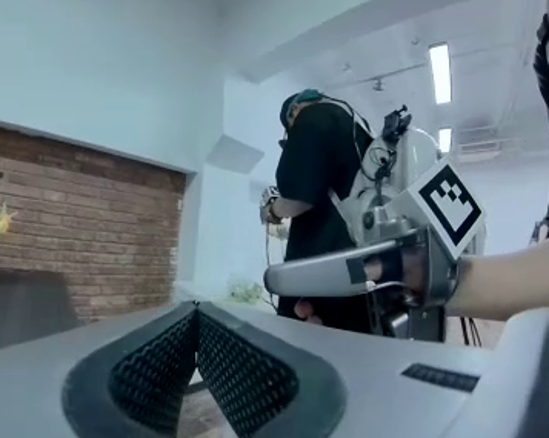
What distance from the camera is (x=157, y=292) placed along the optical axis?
1.30 meters

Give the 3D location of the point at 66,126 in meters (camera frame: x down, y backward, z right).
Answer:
(-0.424, -0.725, -0.929)

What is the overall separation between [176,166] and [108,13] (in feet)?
3.52

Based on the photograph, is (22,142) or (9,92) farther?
(22,142)

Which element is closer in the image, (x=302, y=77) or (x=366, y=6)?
(x=366, y=6)

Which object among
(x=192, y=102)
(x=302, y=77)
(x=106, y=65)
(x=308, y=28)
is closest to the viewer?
(x=106, y=65)

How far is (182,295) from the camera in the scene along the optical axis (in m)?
1.12

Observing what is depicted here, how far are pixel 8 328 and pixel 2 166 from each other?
825 mm

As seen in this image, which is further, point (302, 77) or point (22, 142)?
point (302, 77)

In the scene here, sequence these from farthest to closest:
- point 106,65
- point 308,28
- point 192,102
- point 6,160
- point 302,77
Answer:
point 302,77, point 192,102, point 308,28, point 106,65, point 6,160

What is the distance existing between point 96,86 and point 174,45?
2.266ft

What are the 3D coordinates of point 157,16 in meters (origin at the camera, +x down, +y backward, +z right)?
(-1.390, -1.083, -0.692)

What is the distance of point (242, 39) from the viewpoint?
1387 millimetres

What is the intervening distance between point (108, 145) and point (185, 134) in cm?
50.5

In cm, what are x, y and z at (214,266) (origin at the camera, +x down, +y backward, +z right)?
(30.5, -141.3, -36.2)

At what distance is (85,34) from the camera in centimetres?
72.2

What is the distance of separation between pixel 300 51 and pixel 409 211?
1.49 meters

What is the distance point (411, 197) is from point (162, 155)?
1268mm

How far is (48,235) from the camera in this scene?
2.540ft

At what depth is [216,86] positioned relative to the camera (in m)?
1.35

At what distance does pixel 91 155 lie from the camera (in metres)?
0.94

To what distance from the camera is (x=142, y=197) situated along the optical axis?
1208 mm

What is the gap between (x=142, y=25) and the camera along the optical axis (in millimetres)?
999
